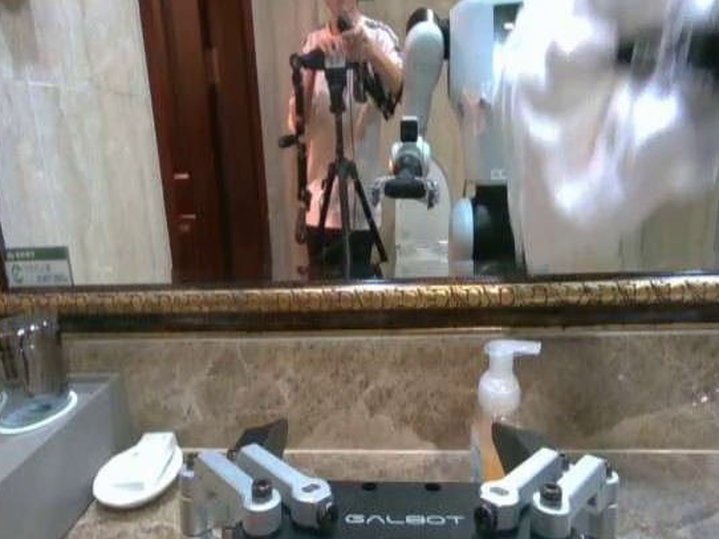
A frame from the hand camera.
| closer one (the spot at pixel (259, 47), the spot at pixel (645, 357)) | spot at pixel (645, 357) |
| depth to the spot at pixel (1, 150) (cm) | 73 |
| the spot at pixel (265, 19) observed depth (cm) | 182 |
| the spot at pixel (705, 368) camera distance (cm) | 51 |
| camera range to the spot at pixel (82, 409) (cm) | 52 |
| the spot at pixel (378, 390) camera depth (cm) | 55 |
